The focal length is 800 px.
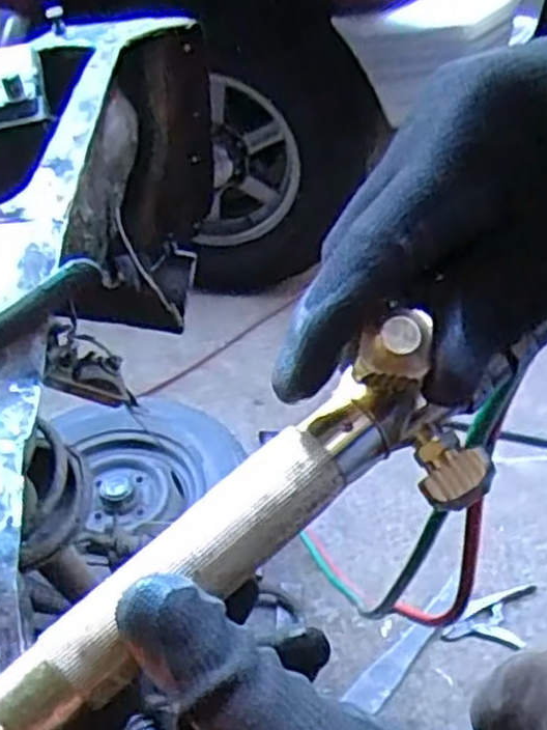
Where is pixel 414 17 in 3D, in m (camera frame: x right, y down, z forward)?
(0.289, -0.714, 1.794)

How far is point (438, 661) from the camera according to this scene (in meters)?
1.391

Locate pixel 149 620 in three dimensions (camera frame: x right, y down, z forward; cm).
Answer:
(-3.3, 6.8, 20.4)

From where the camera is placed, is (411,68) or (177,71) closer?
(177,71)

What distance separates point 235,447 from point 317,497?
4.822 feet

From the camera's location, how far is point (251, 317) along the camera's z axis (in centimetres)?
217.8

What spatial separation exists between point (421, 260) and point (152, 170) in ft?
2.670

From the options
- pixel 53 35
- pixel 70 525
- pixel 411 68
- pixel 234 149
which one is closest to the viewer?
pixel 70 525

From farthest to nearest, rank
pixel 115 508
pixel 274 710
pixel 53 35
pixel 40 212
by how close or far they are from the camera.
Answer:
pixel 115 508, pixel 53 35, pixel 40 212, pixel 274 710

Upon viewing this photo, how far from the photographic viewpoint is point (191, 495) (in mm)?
1577

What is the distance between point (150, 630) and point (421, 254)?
12.8 centimetres

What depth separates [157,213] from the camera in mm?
1068

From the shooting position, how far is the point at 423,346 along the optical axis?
23.2 centimetres

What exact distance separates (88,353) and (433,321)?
1.048 meters

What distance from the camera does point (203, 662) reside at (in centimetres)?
20.3

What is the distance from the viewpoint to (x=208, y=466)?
1623 mm

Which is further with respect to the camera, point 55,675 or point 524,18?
point 524,18

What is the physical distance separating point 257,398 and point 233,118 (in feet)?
2.193

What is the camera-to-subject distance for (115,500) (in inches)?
59.78

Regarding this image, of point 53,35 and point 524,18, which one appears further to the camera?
point 524,18

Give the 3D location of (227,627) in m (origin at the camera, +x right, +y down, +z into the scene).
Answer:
(-0.012, 0.071, 0.209)

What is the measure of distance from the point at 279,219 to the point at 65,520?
1.596 metres

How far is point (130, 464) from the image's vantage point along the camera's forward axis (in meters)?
1.596
